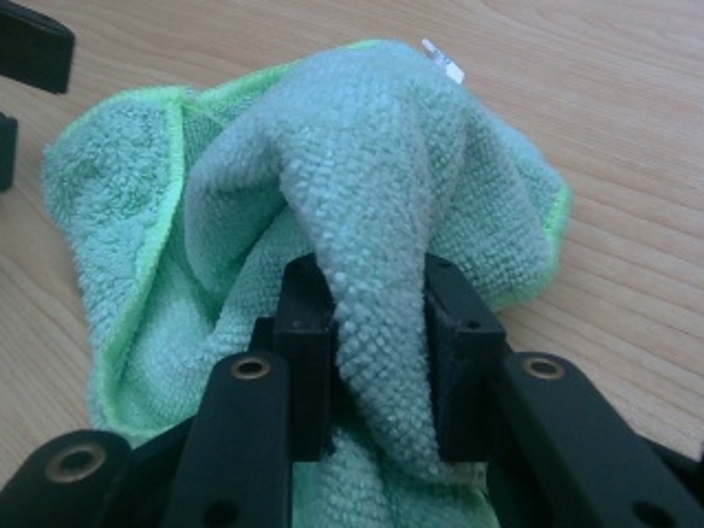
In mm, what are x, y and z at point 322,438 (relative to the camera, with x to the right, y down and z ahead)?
(-5, 27, 73)

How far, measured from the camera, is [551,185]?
0.422ft

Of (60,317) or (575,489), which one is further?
(60,317)

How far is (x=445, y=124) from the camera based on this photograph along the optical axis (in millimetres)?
88

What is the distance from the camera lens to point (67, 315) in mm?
152

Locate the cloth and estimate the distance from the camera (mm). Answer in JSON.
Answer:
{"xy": [346, 199], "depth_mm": 77}

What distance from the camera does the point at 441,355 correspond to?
7.6cm

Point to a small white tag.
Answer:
(443, 60)

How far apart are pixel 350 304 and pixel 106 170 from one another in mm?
92

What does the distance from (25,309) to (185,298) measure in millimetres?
80

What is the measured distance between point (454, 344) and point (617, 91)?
17.0cm

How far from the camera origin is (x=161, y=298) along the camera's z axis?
0.380 feet

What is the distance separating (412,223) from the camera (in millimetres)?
81

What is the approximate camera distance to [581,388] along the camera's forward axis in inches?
2.61

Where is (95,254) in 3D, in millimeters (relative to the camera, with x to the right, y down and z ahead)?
(-68, -3, 122)

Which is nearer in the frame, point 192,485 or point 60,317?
point 192,485

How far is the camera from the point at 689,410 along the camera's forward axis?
0.115 metres

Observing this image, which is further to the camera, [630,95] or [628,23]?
[628,23]
